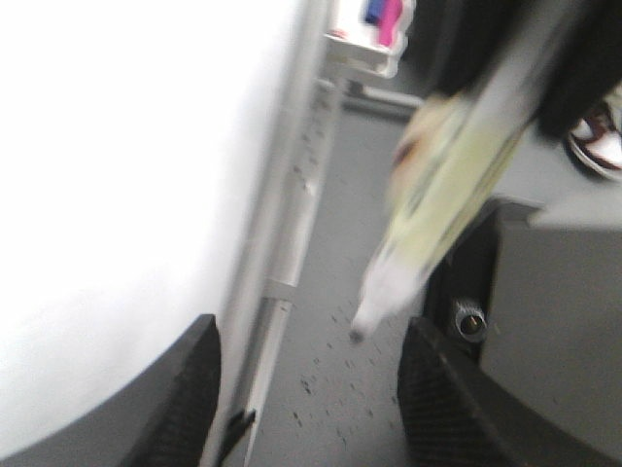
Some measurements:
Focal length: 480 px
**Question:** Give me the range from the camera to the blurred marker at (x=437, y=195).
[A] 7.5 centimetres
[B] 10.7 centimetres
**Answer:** [B]

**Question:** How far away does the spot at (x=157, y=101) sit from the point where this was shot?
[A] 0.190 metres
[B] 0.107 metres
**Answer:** [A]

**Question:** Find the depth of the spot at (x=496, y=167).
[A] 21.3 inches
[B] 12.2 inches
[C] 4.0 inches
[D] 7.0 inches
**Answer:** [C]

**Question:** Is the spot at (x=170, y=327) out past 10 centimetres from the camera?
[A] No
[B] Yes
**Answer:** [B]

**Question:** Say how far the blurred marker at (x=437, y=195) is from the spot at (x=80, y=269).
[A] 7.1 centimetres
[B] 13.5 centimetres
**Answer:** [B]

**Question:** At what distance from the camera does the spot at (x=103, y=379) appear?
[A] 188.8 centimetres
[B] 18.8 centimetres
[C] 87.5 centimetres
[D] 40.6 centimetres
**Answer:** [B]

